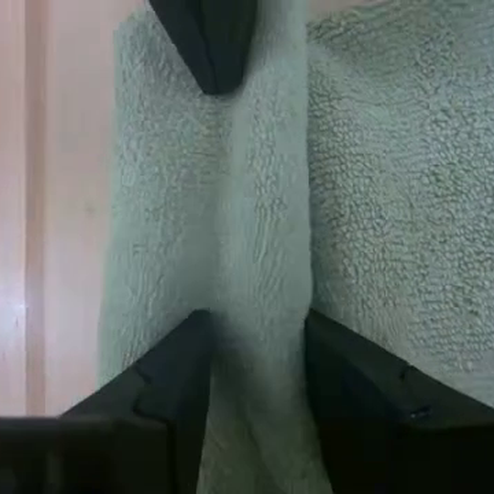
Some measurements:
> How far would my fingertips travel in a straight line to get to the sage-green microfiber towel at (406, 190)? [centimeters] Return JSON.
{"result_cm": 5.2}
